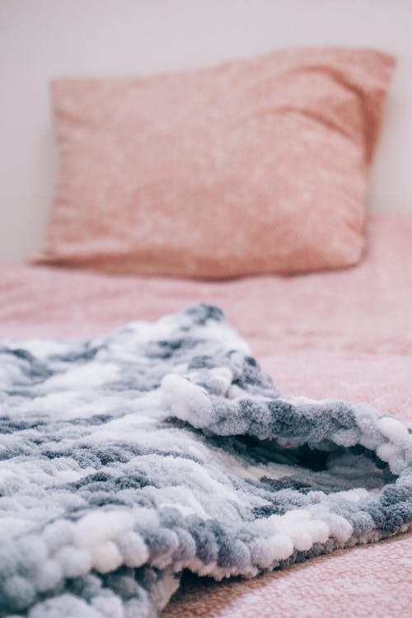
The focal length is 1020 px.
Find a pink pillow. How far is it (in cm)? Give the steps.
Position in the image: (217, 165)
Opposite edges: (54, 199), (376, 135)
Span in pixels = √((376 - 54)² + (199 - 135)²) = 328 px
Real span ≈ 64.0 cm
Depth = focal length · real span / span in pixels = 1020 · 64.0 / 328 = 199.0 cm
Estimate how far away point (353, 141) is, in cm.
203.7
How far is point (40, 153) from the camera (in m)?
2.457
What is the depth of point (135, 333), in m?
1.484
